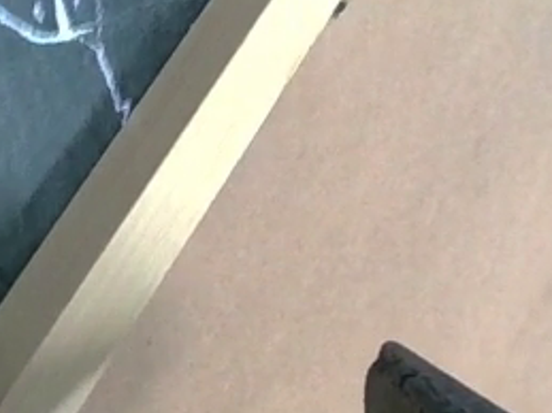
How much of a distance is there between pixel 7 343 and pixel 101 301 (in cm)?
1.7

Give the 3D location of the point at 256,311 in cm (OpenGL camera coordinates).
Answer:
(-0.5, -2.2, -19.2)

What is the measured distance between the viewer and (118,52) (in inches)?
6.31

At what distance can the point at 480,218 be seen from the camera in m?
0.263

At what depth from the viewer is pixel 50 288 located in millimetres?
145

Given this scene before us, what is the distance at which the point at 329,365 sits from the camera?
0.715ft

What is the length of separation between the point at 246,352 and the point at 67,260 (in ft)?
0.188

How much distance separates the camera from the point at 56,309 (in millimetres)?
143

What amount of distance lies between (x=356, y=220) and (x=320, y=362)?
0.034m

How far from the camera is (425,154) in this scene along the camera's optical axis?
0.232 metres

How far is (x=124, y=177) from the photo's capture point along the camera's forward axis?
6.07 inches

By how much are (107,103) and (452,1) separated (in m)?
0.103

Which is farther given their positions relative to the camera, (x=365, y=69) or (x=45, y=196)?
(x=365, y=69)

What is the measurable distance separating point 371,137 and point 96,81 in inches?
2.95

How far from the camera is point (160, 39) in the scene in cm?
16.8

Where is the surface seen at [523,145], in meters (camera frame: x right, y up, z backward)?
(0.069, 0.017, -0.274)

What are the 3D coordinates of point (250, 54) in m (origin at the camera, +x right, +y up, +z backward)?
(-0.005, 0.027, -0.165)

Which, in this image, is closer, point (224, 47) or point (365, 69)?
point (224, 47)

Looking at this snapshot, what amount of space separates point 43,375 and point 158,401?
3.7 cm

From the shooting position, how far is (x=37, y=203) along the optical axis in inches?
6.02
